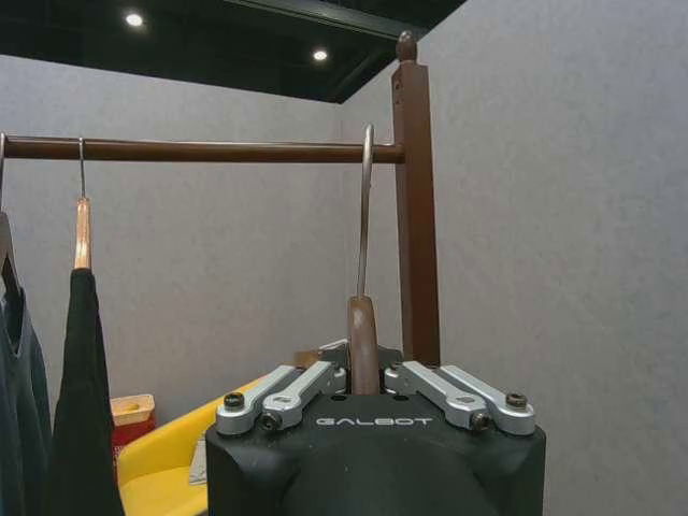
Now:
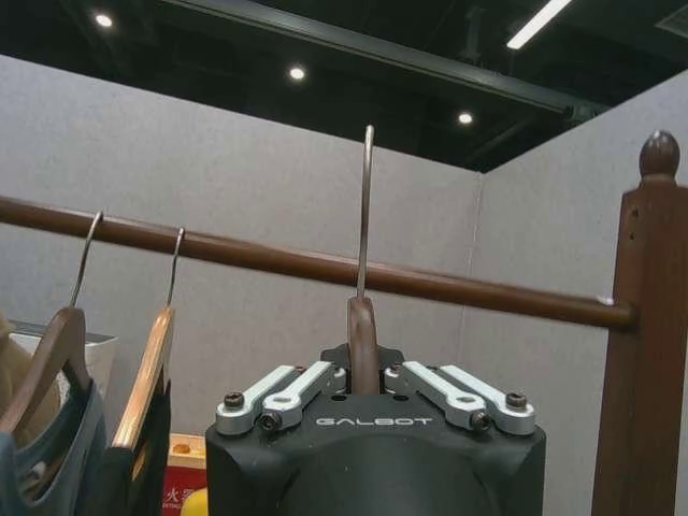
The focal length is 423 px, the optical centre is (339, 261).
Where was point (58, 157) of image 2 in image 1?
out of view
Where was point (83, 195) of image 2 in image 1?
out of view
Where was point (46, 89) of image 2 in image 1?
out of view
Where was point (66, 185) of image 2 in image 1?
out of view
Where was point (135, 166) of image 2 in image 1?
out of view
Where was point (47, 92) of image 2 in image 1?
out of view
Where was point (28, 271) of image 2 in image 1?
out of view
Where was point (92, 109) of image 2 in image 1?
out of view
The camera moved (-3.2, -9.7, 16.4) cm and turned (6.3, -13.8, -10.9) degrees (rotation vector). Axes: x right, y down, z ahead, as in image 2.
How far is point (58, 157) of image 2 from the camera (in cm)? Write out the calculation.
Match in image 1: out of view, so can't triangulate
Estimated depth ≈ 89.0 cm
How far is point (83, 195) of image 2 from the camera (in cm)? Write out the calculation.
Match in image 1: out of view, so can't triangulate
Estimated depth ≈ 89.3 cm
